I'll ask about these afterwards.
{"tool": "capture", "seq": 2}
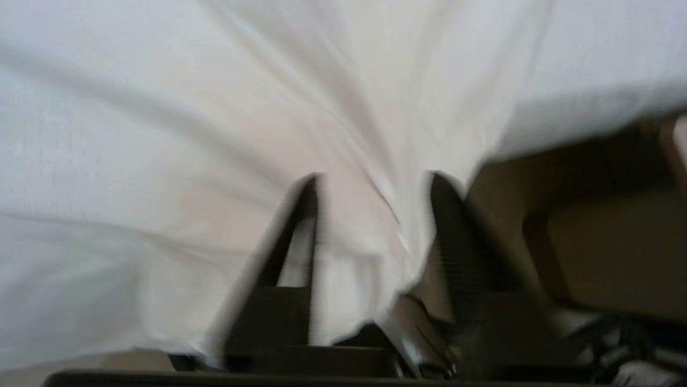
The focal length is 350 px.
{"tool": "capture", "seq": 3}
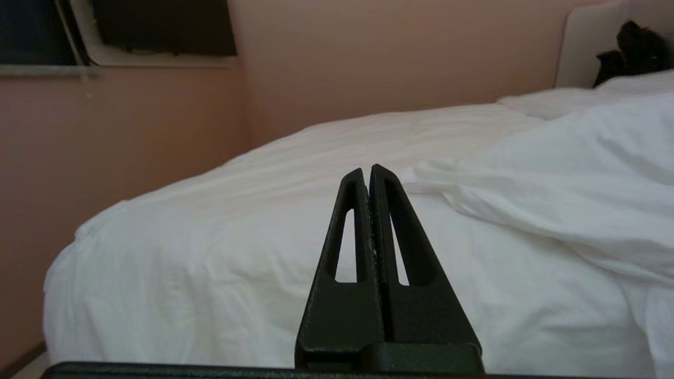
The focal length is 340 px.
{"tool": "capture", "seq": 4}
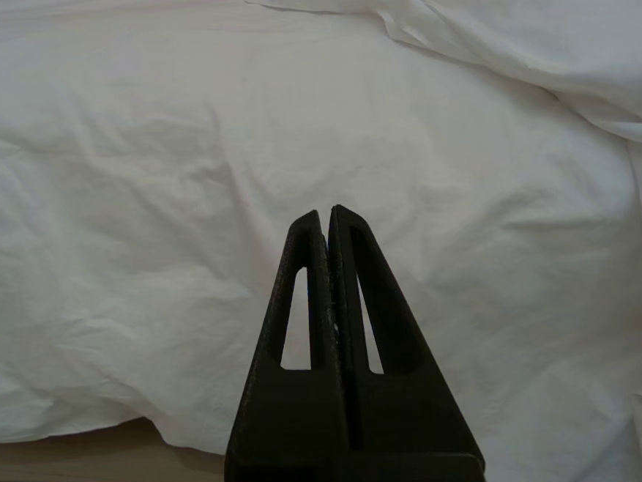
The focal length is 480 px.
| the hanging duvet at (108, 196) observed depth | 16.6 inches. |
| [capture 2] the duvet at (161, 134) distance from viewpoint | 8.8 inches. |
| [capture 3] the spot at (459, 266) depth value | 19.4 inches. |
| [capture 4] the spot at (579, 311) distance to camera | 17.7 inches. |
